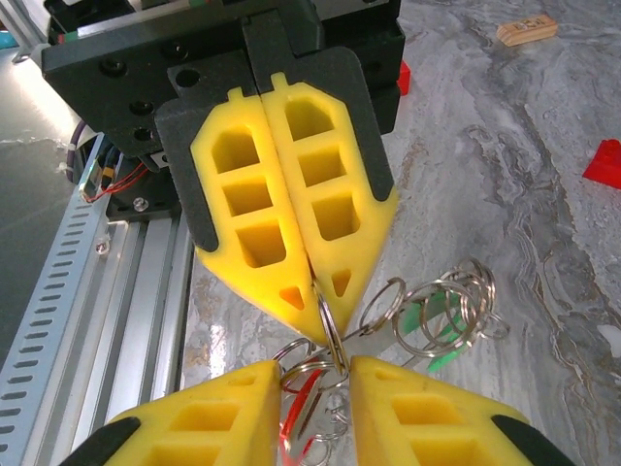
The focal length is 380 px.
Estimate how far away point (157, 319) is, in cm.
28.9
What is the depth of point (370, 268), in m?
0.093
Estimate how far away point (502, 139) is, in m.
0.364
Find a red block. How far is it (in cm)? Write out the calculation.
Pixel: (604, 167)
Edges: (602, 142), (602, 183)
Size in the image = 183 - 142 = 41 px
Actual size ≈ 3.5 cm
Distance = focal length * actual size / size in the image = 380 * 3.5 / 41 = 32.4 cm
